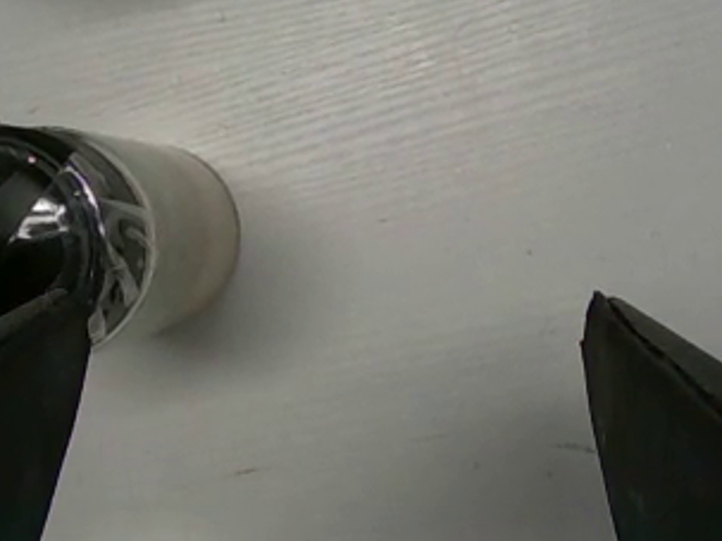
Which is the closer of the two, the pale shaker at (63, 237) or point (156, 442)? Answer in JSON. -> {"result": "pale shaker at (63, 237)"}
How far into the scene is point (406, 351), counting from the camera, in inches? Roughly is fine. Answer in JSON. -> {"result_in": 13}
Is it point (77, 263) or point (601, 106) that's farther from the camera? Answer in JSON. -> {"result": "point (601, 106)"}
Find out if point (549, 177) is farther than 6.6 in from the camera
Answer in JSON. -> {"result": true}
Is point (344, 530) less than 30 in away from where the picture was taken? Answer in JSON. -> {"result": true}
